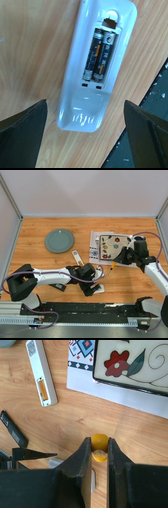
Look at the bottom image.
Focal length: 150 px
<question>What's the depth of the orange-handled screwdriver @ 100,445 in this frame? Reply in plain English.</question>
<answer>Measured from the camera, the orange-handled screwdriver @ 100,445 is 0.122 meters away.</answer>
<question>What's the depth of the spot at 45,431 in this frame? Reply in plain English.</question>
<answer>Measured from the camera, the spot at 45,431 is 0.394 meters away.</answer>
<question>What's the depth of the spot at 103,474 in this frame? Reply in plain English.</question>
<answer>Measured from the camera, the spot at 103,474 is 0.297 meters away.</answer>
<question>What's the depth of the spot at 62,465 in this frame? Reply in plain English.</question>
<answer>Measured from the camera, the spot at 62,465 is 0.083 meters away.</answer>
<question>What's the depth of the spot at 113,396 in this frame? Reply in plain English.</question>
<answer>Measured from the camera, the spot at 113,396 is 0.247 meters away.</answer>
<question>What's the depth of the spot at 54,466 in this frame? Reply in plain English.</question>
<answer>Measured from the camera, the spot at 54,466 is 0.371 meters away.</answer>
